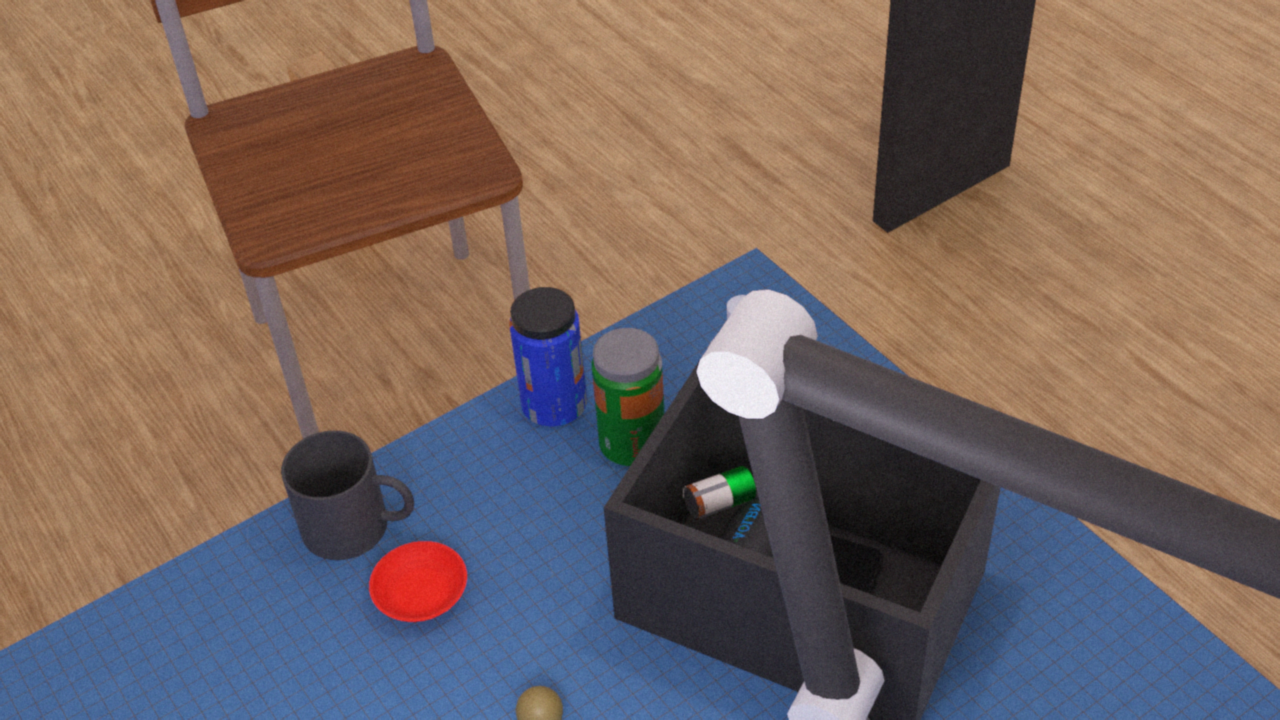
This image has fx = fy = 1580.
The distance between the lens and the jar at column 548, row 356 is 160 centimeters.
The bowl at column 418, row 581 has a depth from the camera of 154 centimeters.
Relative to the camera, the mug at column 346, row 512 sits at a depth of 152 centimeters.
